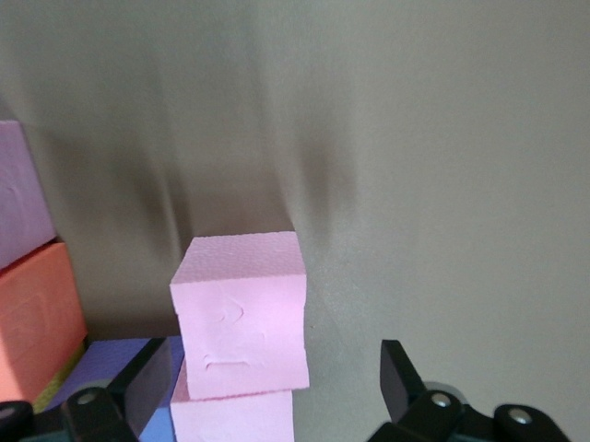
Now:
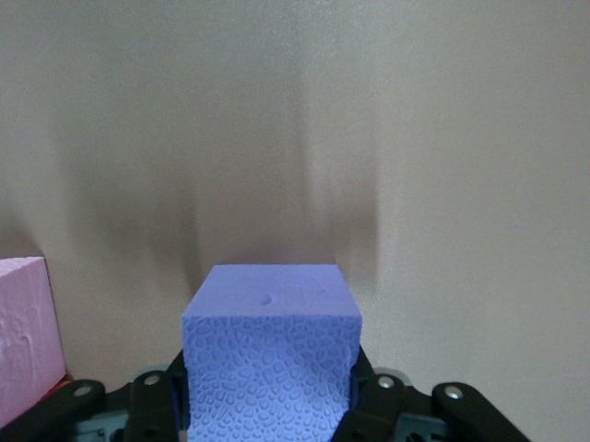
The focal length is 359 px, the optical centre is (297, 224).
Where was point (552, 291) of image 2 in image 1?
[490, 136]
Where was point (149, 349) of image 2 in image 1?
[131, 208]
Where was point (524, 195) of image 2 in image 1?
[462, 43]
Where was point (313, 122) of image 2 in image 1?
out of view
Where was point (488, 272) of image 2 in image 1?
[432, 120]
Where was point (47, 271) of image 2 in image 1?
[24, 136]
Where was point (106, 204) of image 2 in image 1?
[73, 66]
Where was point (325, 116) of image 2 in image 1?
out of view
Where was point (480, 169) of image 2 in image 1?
[422, 18]
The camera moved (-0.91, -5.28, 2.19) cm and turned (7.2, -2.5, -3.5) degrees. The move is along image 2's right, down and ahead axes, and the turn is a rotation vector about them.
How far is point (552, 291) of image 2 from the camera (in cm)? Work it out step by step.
Same point in image 1: (490, 136)
Lens distortion: small
Corrected for the turn = (490, 136) rotated by (-7.2, 2.5, 3.5) degrees = (510, 193)
Disparity in y = 193 - 291 = -98 px
Pixels from centre = 193 - 224 = -31 px
Depth = (focal length × move down - pixels from centre × move ahead) / disparity = (359 × (-5.28) - (-31) × 2.19) / (-98) = (-1895.52 - (-67.89)) / (-98) = -1827.63 / (-98) = 18.6 cm
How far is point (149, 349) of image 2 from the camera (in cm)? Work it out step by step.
Same point in image 1: (131, 208)
Lens distortion: small
Corrected for the turn = (131, 208) rotated by (-7.2, 2.5, 3.5) degrees = (149, 244)
Disparity in y = 244 - 349 = -105 px
Pixels from centre = 244 - 224 = 20 px
Depth = (focal length × move down - pixels from centre × move ahead) / disparity = (359 × (-5.28) - 20 × 2.19) / (-105) = (-1895.52 - 43.8) / (-105) = -1939.32 / (-105) = 18.5 cm
